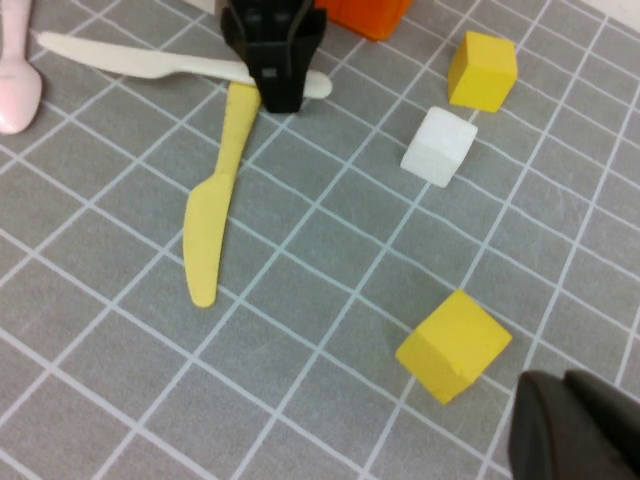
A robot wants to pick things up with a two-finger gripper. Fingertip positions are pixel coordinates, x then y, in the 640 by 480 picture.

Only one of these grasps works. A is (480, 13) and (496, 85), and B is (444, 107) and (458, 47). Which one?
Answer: B

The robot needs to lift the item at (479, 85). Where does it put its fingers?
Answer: [[435, 72], [513, 91]]

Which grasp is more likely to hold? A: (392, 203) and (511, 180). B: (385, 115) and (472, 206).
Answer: B

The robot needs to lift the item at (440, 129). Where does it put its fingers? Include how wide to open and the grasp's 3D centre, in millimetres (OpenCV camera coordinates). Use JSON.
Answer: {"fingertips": [[396, 135], [473, 174]], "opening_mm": 54, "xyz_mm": [73, -63, 383]}

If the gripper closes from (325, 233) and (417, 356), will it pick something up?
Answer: No

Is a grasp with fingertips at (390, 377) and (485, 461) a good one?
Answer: No

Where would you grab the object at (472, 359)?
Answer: [[402, 315], [486, 396]]

